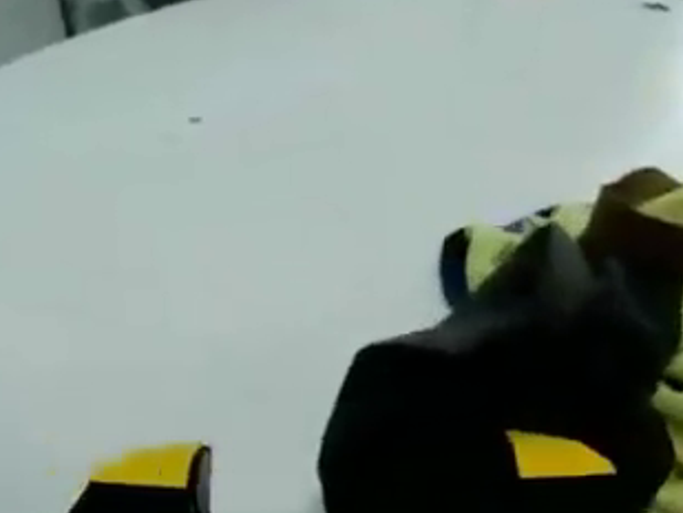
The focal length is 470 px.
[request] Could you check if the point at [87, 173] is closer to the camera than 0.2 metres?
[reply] no
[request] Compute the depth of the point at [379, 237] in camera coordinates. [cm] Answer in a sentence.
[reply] The camera sees the point at [379, 237] at a depth of 27.0 centimetres.
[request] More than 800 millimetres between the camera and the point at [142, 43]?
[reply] no
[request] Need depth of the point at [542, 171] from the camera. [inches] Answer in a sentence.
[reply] From where the picture was taken, the point at [542, 171] is about 12.6 inches away.
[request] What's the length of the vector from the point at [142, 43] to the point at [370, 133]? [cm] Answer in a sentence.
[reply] The direct distance between the point at [142, 43] and the point at [370, 133] works out to 47.6 centimetres.
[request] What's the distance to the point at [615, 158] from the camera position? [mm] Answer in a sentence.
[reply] Seen from the camera, the point at [615, 158] lies at a depth of 336 millimetres.
